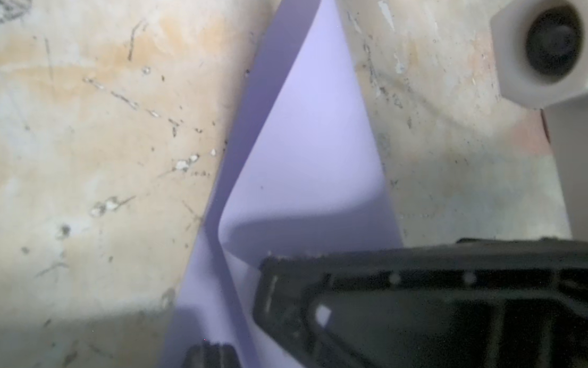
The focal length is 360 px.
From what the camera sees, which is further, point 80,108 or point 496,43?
point 496,43

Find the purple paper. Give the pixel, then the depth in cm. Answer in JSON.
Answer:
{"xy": [308, 127], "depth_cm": 11.9}

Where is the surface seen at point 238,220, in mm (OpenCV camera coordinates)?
(-18, 10, 106)

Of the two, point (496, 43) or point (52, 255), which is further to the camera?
point (496, 43)

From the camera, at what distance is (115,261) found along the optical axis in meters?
0.082

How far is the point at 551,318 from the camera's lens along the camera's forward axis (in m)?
0.082

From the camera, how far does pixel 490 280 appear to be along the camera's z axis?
8.5 centimetres

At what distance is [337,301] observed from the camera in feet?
0.279

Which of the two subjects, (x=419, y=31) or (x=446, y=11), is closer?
(x=419, y=31)

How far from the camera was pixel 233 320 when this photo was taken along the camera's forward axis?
0.104 m

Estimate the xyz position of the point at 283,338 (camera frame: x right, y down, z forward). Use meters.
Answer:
(-0.004, 0.034, 0.088)

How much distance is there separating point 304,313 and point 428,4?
243mm

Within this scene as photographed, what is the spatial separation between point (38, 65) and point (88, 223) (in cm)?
3.7

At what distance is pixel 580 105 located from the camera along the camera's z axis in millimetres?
117

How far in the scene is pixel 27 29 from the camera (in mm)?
71

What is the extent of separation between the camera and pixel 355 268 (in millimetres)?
88

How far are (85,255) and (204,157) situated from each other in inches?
1.68

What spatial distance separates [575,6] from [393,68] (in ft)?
0.353
